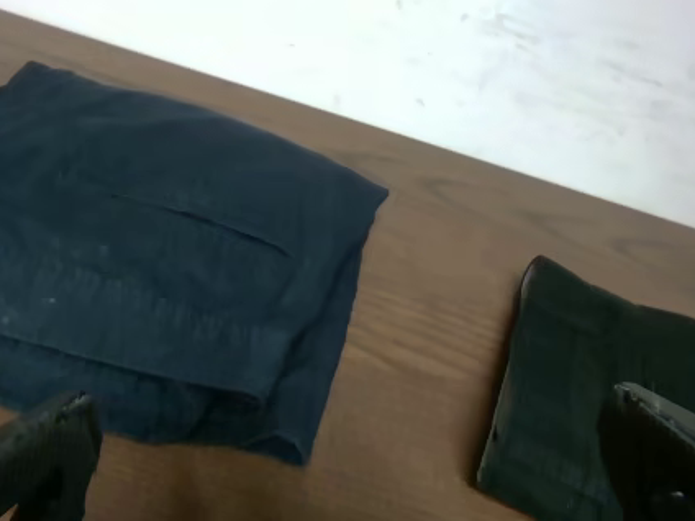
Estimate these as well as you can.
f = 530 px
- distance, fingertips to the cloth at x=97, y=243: 219 mm
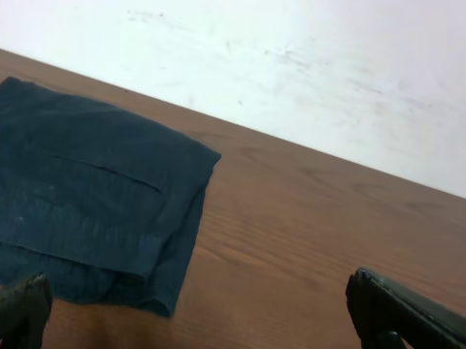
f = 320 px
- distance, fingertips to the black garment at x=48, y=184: 221 mm
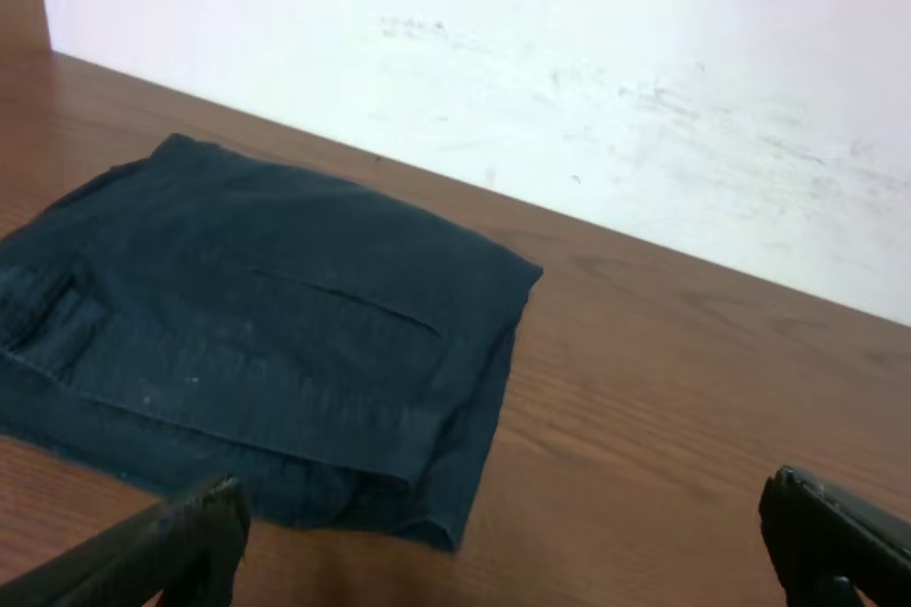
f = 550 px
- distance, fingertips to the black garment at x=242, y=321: 220 mm
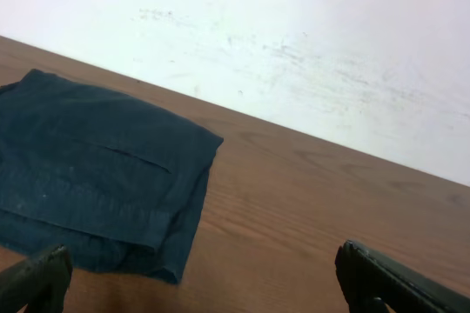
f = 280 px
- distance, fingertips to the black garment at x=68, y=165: 221 mm
